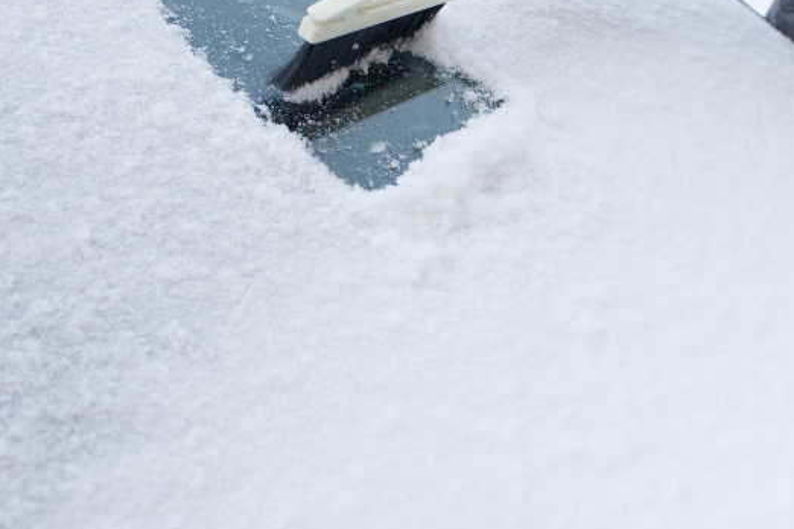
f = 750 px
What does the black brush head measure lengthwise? about 150 millimeters
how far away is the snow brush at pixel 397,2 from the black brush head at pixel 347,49 about 56 millimeters
